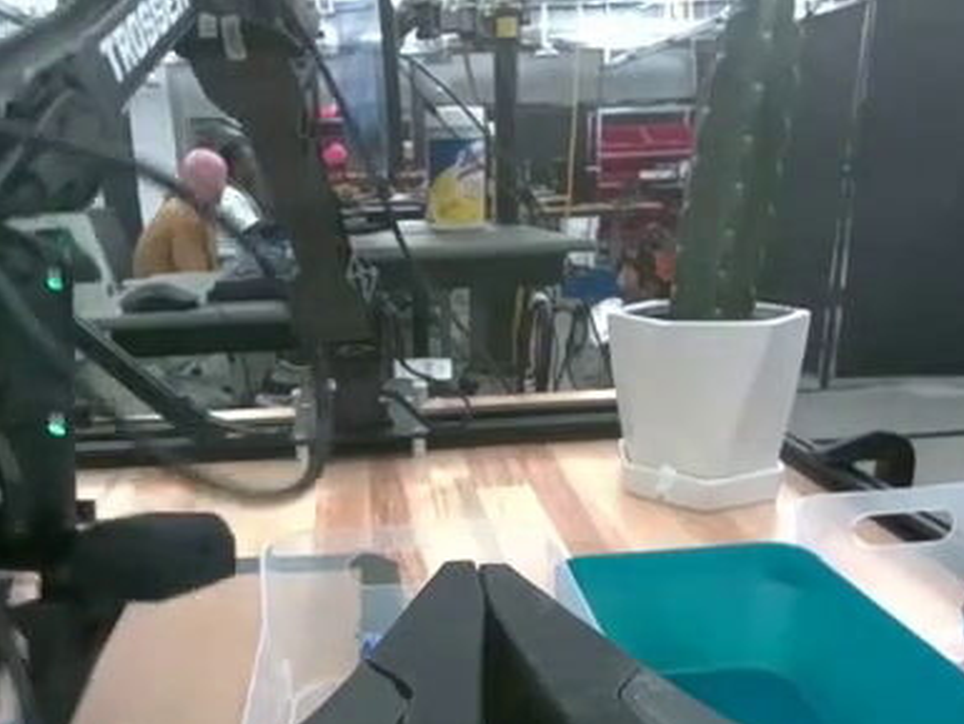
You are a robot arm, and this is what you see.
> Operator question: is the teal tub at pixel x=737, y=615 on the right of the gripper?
Yep.
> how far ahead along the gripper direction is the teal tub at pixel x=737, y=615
Around 256 millimeters.
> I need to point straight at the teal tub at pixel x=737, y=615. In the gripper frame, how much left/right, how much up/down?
160 millimeters to the right, 163 millimeters down.
